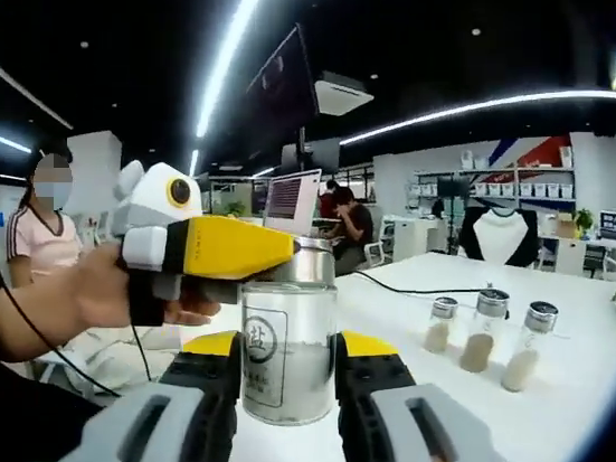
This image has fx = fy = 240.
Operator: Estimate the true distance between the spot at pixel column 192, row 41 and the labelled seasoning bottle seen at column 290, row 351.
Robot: approx 2.72 meters
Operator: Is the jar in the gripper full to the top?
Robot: No, only partly filled.
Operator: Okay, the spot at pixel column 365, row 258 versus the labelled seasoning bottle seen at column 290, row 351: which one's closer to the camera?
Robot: That's the labelled seasoning bottle seen at column 290, row 351.
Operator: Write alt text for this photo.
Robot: A gripper holds a labelled glass jar over a white table in a busy office, with three small shakers standing nearby.
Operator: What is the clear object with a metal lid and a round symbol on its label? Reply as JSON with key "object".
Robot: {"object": "glass jar"}
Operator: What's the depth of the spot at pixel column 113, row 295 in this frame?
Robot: 0.13 meters or so.
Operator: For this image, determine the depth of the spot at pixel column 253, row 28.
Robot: Roughly 1.58 meters from the viewpoint.
